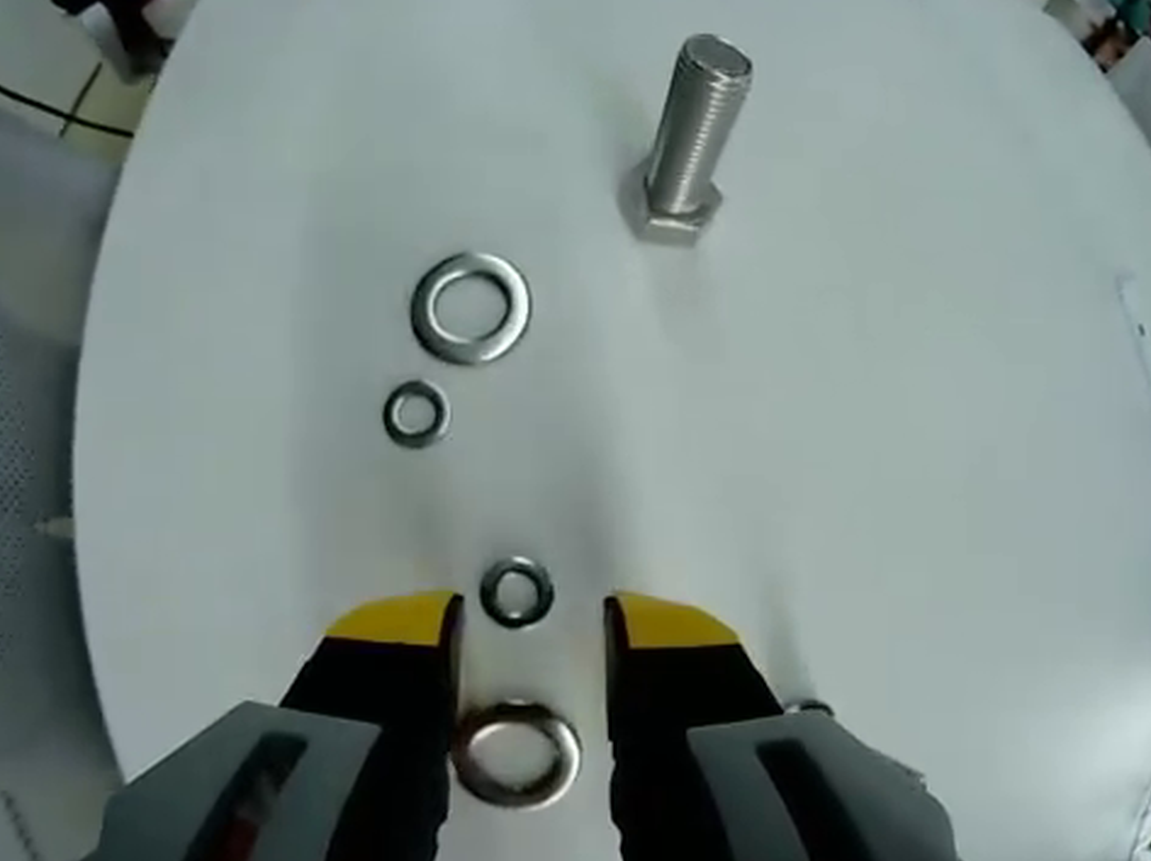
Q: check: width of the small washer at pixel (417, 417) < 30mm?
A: yep
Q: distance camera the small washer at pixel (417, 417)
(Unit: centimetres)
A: 14.1cm
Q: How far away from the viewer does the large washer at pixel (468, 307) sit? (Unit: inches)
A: 5.9in
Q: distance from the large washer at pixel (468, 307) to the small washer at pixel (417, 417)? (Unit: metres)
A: 0.035m
